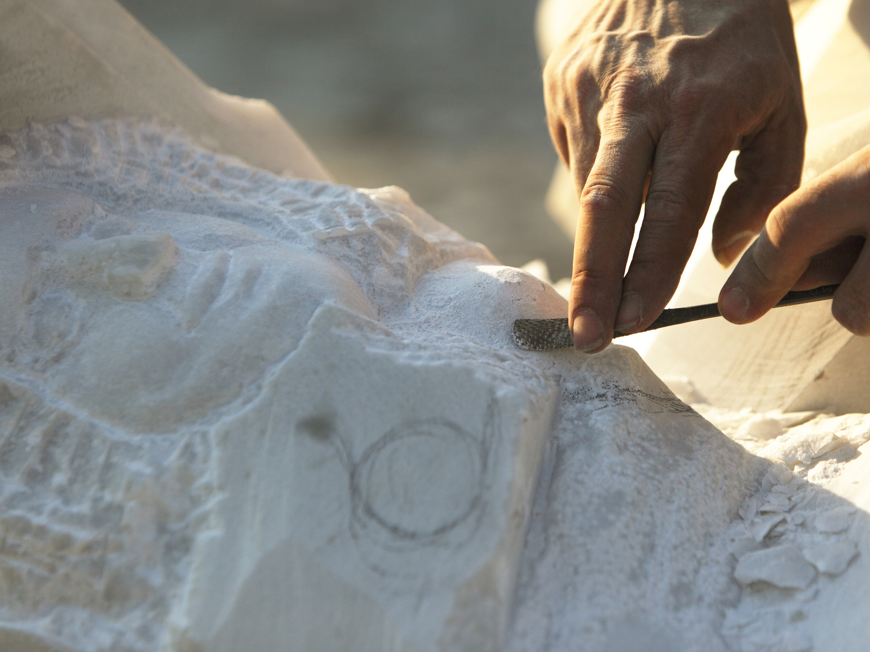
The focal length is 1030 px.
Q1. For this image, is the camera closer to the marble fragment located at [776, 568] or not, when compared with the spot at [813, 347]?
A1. Yes

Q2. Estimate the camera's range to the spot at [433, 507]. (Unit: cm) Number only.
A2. 36.3

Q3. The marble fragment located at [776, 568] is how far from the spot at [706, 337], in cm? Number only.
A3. 21.2

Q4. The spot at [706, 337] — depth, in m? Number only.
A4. 0.592

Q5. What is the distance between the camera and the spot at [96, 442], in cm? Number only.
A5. 38.4

